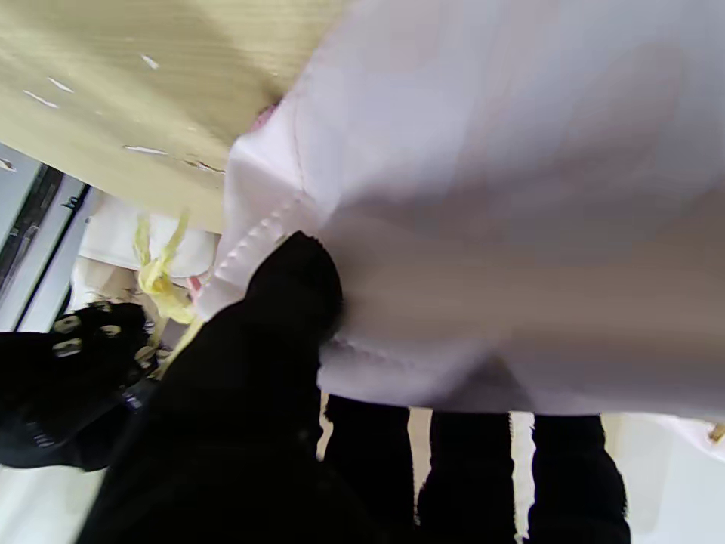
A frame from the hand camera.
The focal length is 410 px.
Distance of the surface at 210,137 from the lens (centimeters)? Tell me briefly. Answer: Somewhere near 29.3 centimeters.
How far is the surface at 675,455 from where the picture was taken (centimeters)? Tell me briefly. Answer: 42.4 centimeters.
Compute the depth of the surface at 71,380 in camera coordinates. Use centimeters. Tell me briefly. Answer: About 22.9 centimeters.
Say whether the surface at 75,336 sits closer to the lens than the surface at 202,52 does. Answer: No
What distance is the surface at 88,138 from the camera at (centimeters)? Tell me briefly. Answer: Roughly 44.7 centimeters.
